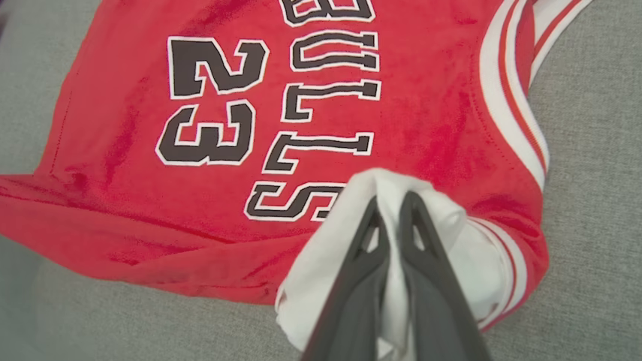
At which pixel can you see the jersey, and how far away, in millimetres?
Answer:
(322, 76), 224 millimetres
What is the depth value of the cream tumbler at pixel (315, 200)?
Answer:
I don't see any cream tumbler in this image.
